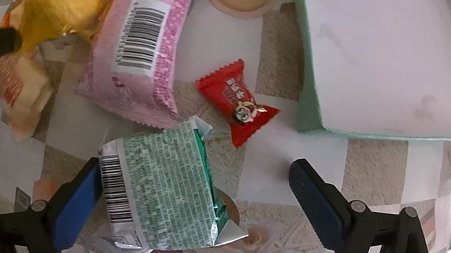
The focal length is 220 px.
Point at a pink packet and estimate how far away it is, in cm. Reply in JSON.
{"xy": [146, 36], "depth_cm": 9.9}
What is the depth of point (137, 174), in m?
0.09
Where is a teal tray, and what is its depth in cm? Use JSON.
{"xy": [306, 43], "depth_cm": 10.0}
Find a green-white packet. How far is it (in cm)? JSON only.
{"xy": [160, 193], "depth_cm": 8.9}
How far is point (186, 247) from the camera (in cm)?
8.1
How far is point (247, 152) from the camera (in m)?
0.12
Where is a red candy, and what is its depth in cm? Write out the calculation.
Position in the image: (237, 98)
Endpoints: (218, 69), (258, 130)
Span in pixels = √((258 - 218)² + (130 - 69)²) = 73 px
Real span ≈ 3.9 cm
Depth = focal length × real span / span in pixels = 220 × 3.9 / 73 = 11.8 cm
